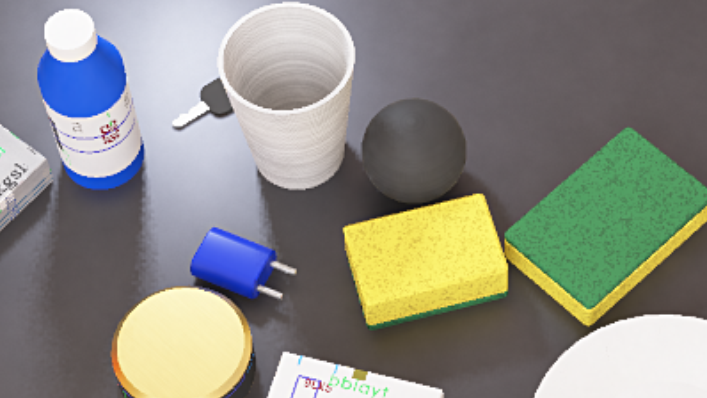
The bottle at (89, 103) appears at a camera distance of 1.3 m.
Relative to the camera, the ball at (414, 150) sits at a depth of 1.4 m.
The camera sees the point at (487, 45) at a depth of 1.5 m.
